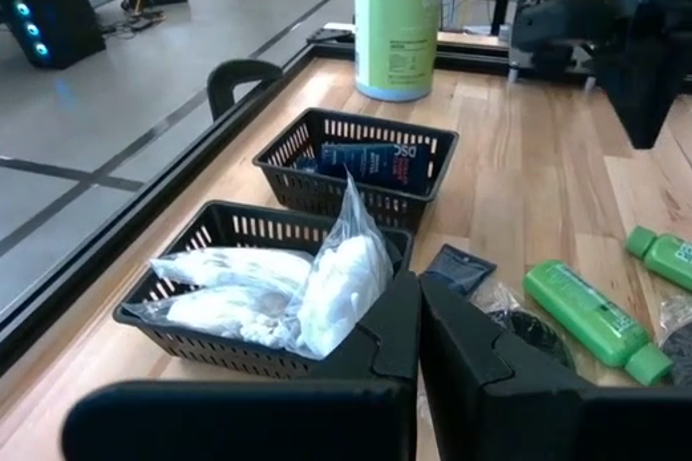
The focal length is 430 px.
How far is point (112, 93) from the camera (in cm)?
267.3
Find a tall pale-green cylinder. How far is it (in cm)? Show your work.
Pixel: (397, 7)
Edges: (356, 41), (436, 41)
Size in pixels = 436 − 356 = 80 px
Physical size ≈ 10.1 cm
Depth = focal length × physical size ÷ size in pixels = 430 × 10.1 ÷ 80 = 54.3 cm
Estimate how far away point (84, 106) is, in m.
2.524
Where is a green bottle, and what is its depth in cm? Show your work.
Pixel: (605, 328)
Edges: (580, 340), (614, 304)
Size in pixels = √((614 − 580)² + (340 − 304)²) = 50 px
Physical size ≈ 3.3 cm
Depth = focal length × physical size ÷ size in pixels = 430 × 3.3 ÷ 50 = 28.4 cm
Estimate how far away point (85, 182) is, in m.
1.937
